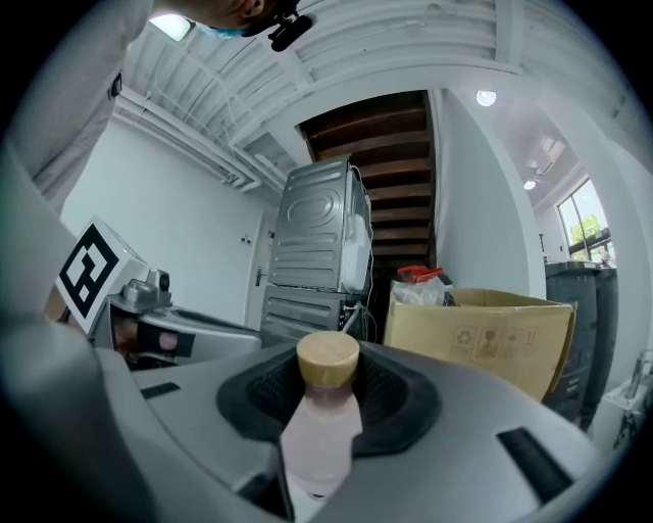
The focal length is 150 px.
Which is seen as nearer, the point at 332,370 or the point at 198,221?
the point at 332,370

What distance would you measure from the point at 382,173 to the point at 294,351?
173.1 centimetres

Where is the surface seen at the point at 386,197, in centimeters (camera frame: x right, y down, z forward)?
(62.5, -72.4, 156.3)

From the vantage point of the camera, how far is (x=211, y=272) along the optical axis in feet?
5.833

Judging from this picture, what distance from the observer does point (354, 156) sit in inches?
55.00

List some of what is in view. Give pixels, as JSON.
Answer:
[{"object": "bottle", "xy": [318, 434]}]

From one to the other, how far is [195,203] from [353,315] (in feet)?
7.293

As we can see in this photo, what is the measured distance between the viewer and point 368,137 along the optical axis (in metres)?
1.272

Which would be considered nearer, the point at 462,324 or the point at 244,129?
the point at 462,324

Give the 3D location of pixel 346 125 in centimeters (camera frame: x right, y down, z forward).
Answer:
(16.3, -131.3, 116.9)

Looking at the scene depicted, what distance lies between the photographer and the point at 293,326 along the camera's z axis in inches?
29.96

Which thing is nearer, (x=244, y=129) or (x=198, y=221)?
(x=244, y=129)

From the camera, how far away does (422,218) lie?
5.128 ft

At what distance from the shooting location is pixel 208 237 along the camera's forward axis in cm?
172.4

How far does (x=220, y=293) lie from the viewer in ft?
6.210

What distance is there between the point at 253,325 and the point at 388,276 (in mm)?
2342

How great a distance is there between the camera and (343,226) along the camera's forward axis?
2.481ft

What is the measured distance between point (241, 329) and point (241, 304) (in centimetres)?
250.6
